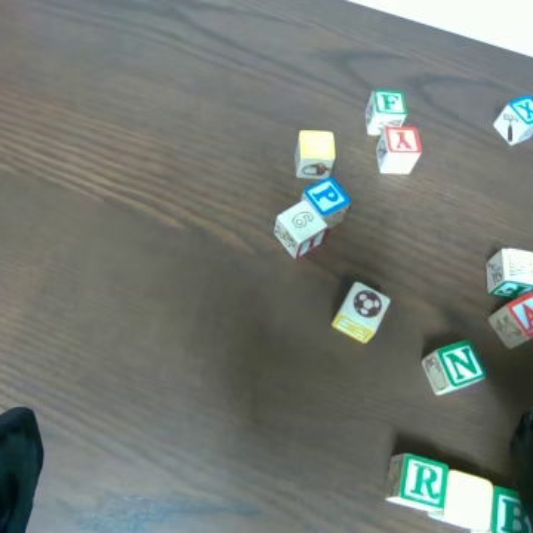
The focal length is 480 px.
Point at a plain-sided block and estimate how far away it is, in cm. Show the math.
Location: (366, 304)
Edge pixels: (350, 334), (372, 291)
Size in pixels = √((372 - 350)² + (334 - 291)²) = 48 px
Physical size ≈ 3.7 cm
Distance from the camera = focal length × physical size / size in pixels = 480 × 3.7 / 48 = 37.0 cm
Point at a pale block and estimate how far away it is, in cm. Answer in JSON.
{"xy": [524, 116], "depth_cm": 45.6}
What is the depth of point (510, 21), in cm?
51.6
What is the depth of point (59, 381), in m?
0.34
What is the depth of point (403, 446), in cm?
34.5
